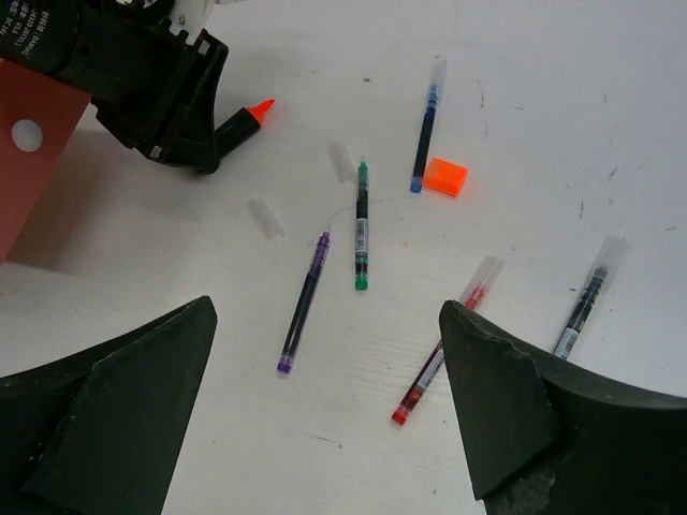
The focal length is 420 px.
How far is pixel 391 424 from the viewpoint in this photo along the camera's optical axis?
287 mm

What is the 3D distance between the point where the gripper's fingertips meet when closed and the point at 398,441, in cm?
17.4

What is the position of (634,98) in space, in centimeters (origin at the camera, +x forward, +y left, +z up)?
(36.3, -25.5, 14.5)

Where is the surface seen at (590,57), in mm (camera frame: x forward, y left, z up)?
(386, -230, 192)

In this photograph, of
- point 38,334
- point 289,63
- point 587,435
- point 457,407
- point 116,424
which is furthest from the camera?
point 289,63

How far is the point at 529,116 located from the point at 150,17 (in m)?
0.307

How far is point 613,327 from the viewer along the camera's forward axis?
0.292 m

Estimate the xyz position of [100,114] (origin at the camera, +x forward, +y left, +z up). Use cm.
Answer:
(31.8, 18.6, 11.4)

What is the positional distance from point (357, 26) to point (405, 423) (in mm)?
392

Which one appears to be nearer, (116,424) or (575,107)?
(116,424)

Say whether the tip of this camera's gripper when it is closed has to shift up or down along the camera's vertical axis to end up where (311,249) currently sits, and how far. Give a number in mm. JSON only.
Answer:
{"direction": "up", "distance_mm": 28}

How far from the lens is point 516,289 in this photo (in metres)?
0.312

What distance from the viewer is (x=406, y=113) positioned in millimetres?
388

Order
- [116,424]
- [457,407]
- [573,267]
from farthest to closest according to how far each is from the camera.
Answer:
1. [573,267]
2. [457,407]
3. [116,424]

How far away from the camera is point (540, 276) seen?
0.313 meters

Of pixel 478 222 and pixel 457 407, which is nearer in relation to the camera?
pixel 457 407

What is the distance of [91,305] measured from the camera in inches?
13.90

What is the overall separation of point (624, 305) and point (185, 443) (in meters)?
0.330

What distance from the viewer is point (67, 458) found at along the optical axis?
72mm

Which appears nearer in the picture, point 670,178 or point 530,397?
point 530,397

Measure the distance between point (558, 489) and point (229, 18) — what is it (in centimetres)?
53.7

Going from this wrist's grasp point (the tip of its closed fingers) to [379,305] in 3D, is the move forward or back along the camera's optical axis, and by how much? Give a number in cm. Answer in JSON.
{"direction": "forward", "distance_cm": 17.1}

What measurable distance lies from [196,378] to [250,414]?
183mm

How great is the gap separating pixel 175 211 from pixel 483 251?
0.881ft

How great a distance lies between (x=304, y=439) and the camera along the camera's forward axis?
0.953ft

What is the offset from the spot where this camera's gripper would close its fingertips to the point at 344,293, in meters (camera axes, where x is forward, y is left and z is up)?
(0.179, -0.006, -0.007)

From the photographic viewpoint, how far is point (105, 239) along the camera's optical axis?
377 mm
